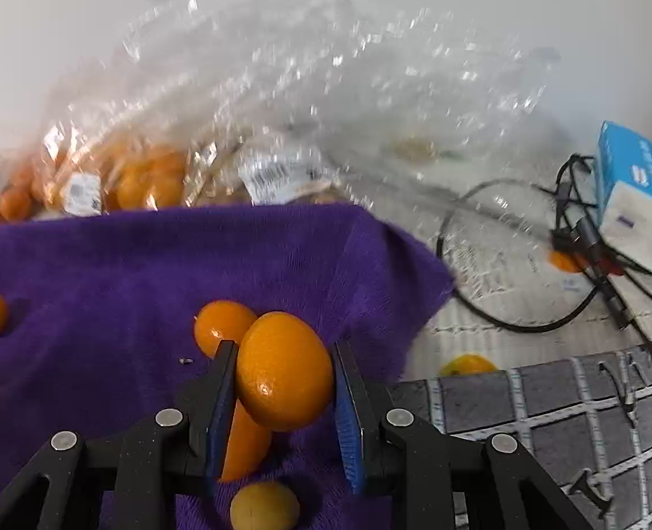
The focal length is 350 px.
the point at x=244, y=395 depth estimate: 9.6 centimetres
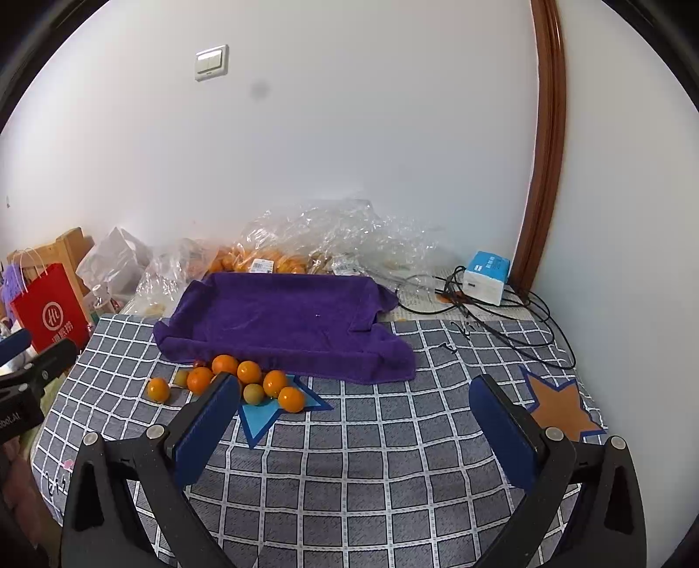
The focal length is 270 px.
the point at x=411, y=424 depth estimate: 28.8 centimetres
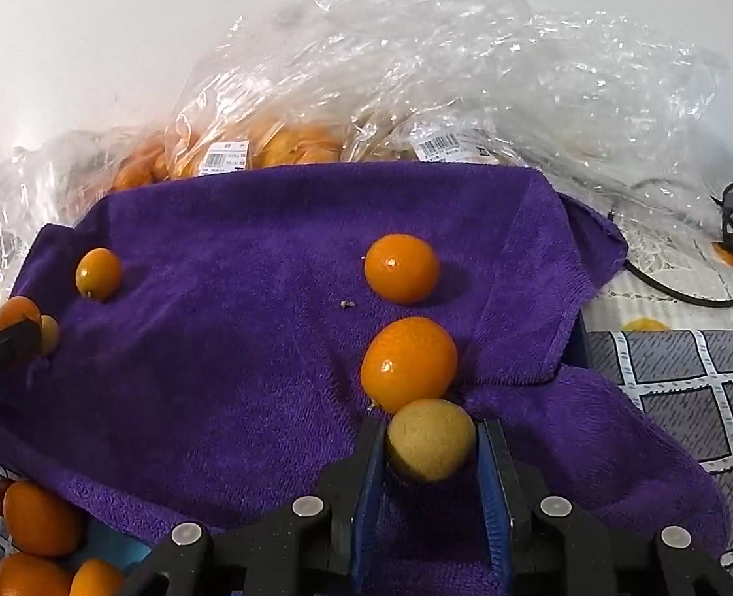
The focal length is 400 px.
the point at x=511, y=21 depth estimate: 23.6 centimetres
